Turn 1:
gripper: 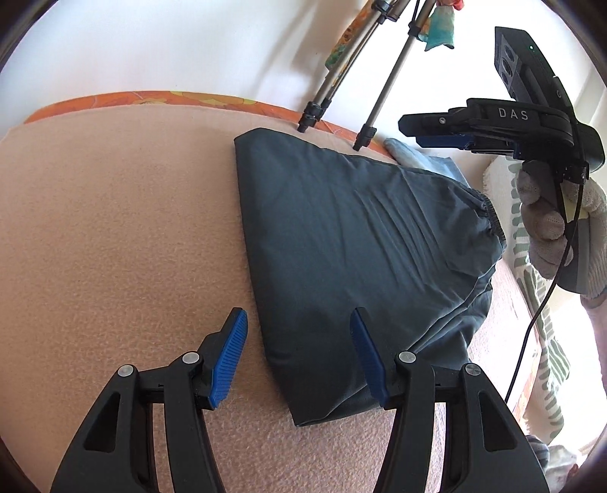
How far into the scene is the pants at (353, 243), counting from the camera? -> The depth is 190 millimetres.
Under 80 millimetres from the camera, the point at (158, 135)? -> no
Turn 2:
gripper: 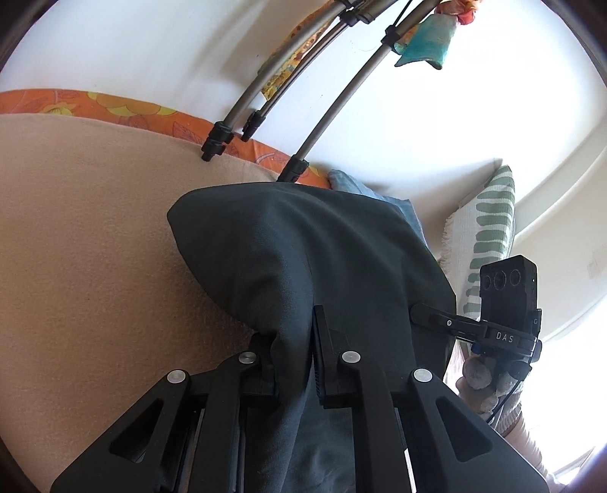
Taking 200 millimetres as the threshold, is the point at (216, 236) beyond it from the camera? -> no
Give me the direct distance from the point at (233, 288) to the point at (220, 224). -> It's about 37 millimetres.
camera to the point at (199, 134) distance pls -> 272 millimetres, roughly.
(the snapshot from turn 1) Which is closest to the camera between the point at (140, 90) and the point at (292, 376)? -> The closer one is the point at (292, 376).
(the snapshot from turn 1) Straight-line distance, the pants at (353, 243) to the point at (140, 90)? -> ~427 millimetres
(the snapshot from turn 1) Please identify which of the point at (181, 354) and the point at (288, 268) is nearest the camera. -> Looks like the point at (181, 354).
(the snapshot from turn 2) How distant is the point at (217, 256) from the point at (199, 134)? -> The distance is about 244 millimetres.
